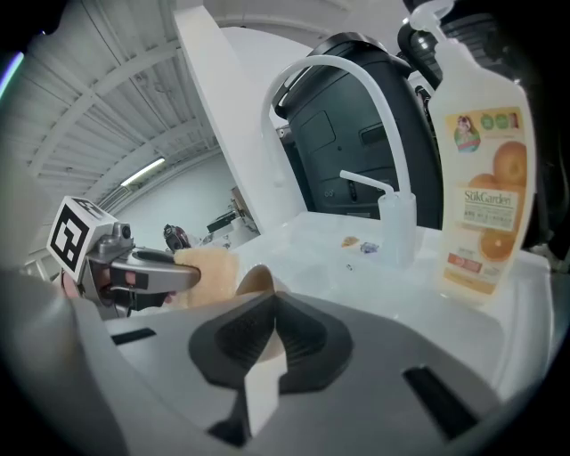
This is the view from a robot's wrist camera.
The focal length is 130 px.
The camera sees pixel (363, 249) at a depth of 25.6 centimeters.
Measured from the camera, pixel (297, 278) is 35.7 centimeters away.
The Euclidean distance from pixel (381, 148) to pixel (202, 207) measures 400.2 centimeters.
